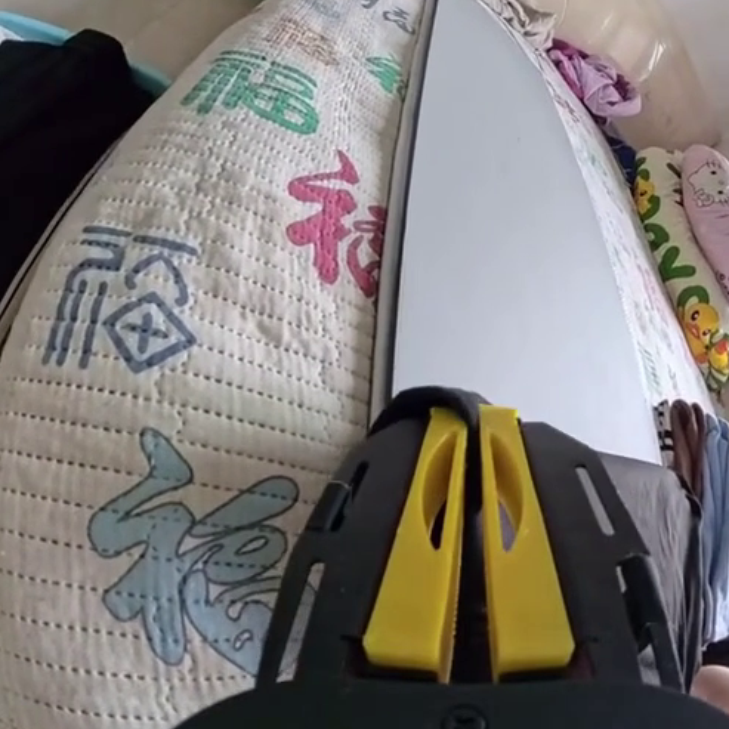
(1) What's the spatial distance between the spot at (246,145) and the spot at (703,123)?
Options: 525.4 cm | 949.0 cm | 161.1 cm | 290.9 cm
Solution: 290.9 cm
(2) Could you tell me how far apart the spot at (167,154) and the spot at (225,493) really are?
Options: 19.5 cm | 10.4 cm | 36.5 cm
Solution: 19.5 cm
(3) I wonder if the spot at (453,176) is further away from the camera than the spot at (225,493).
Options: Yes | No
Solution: Yes
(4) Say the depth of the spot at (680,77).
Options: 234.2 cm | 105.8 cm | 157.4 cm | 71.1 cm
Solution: 157.4 cm
